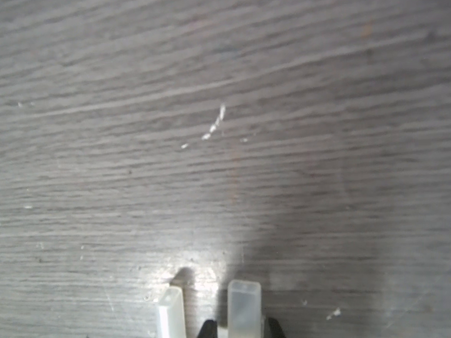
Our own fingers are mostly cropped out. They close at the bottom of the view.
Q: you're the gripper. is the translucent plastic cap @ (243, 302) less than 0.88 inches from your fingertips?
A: yes
